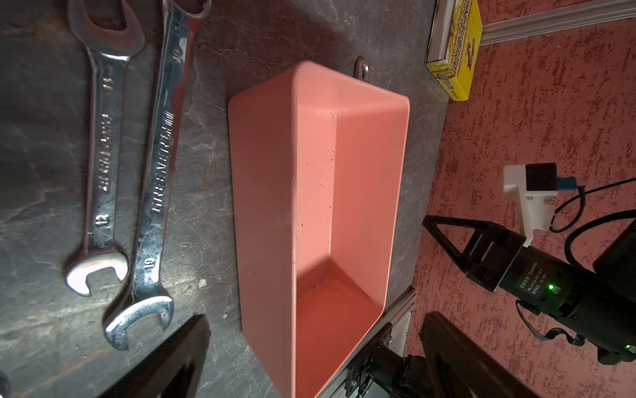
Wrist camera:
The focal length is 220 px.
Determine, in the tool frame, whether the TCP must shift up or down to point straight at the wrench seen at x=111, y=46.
up
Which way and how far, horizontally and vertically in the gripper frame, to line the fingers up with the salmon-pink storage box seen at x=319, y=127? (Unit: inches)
right by 0.2 inches, up by 1.5 inches
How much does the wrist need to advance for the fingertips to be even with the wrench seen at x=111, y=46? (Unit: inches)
around 2.9 inches
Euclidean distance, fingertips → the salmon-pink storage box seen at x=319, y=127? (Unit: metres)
around 0.200 metres
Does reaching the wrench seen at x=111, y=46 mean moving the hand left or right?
left
